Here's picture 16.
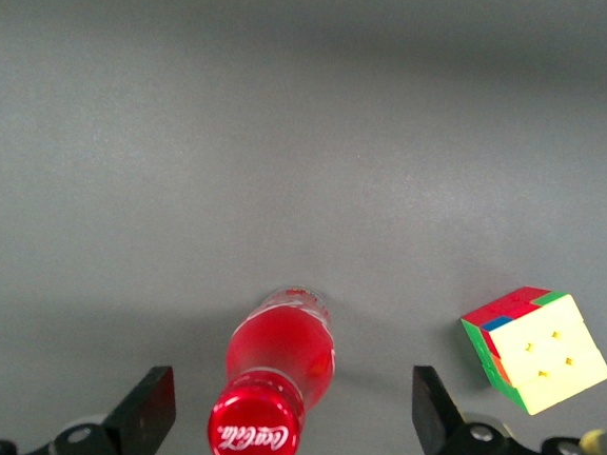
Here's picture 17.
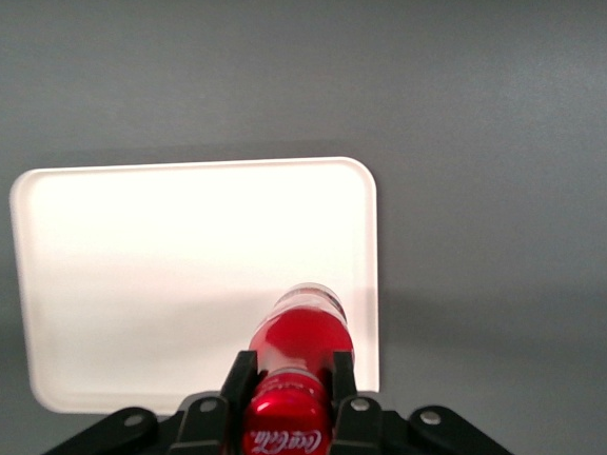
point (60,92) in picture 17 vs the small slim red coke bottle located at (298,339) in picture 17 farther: Point (60,92) in picture 17.
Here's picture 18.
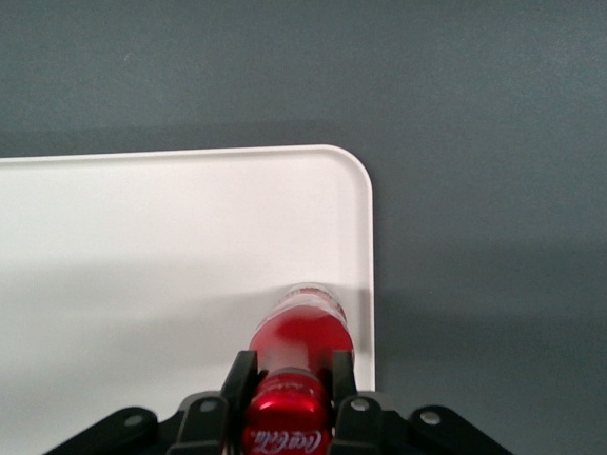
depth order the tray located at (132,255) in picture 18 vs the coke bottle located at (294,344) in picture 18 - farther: The tray.
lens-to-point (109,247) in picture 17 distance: 44 cm.
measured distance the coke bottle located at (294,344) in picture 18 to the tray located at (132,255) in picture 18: 20 cm.
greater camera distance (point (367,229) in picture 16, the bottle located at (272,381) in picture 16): Point (367,229) in picture 16.
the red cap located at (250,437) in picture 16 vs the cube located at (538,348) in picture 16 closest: The red cap.
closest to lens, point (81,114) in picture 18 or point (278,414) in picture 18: Point (278,414) in picture 18.
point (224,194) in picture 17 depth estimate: 42 cm.
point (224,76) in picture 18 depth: 29 cm.
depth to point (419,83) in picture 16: 30 cm.
